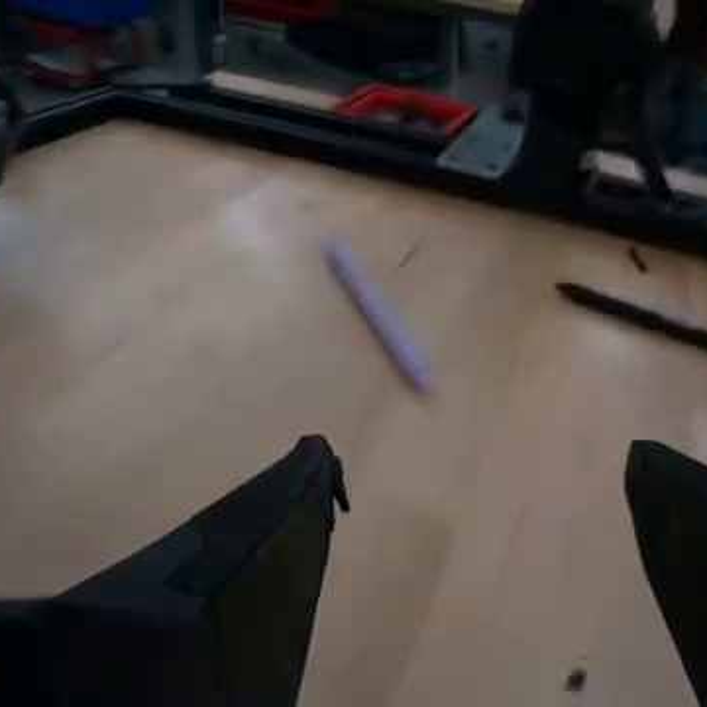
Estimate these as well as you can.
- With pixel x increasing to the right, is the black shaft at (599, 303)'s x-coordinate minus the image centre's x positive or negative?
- Positive
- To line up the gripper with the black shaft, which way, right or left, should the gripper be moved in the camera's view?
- Right
